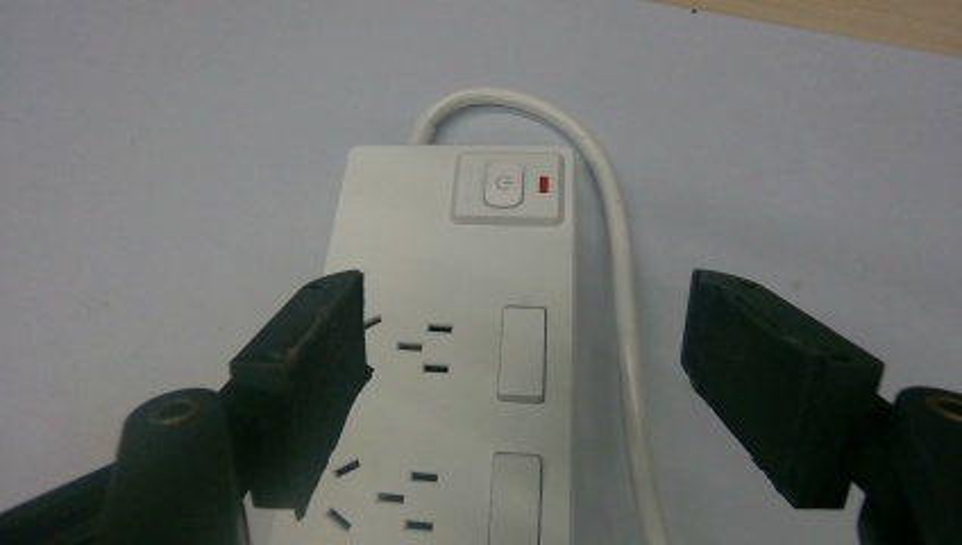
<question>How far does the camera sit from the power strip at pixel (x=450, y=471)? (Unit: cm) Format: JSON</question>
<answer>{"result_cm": 14.2}</answer>
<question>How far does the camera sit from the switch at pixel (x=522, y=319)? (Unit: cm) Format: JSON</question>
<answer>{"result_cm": 15.5}</answer>
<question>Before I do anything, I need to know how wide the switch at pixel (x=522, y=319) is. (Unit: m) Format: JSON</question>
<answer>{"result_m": 0.013}</answer>
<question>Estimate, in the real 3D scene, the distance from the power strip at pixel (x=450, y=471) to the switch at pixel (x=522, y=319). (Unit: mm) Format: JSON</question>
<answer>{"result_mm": 50}</answer>
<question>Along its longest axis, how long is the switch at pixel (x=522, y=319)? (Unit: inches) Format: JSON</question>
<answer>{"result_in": 1.2}</answer>
